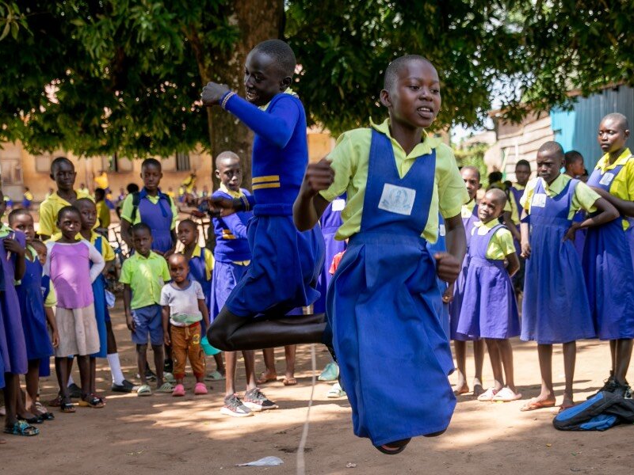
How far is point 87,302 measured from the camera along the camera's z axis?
751 cm

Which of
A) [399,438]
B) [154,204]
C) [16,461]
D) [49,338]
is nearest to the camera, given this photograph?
[399,438]

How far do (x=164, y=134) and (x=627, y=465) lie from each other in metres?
8.77

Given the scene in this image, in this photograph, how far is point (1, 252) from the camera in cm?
647

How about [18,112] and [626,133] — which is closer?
[626,133]

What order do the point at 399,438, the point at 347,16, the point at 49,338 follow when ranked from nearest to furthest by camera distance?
the point at 399,438 < the point at 49,338 < the point at 347,16

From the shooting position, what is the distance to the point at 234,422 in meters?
6.94

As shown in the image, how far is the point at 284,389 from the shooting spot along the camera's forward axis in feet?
26.4

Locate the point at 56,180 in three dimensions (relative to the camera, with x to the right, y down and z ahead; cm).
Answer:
(-228, -50, 795)

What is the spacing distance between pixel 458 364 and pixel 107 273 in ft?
14.0

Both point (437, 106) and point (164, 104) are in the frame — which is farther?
point (164, 104)

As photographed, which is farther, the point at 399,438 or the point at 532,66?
the point at 532,66

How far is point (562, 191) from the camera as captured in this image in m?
6.60

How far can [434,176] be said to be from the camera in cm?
384

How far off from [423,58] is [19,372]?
13.3 feet

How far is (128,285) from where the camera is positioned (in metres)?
8.10

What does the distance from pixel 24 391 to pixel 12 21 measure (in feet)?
12.5

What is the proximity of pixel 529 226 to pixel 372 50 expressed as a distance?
5.07 meters

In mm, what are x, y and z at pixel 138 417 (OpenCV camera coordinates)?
(-1420, 1433, 7219)

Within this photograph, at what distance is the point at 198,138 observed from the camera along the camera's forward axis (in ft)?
41.1

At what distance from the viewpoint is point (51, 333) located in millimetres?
7334

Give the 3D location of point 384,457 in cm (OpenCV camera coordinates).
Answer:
(43, 140, 580)

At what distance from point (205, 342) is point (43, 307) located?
5.60 feet
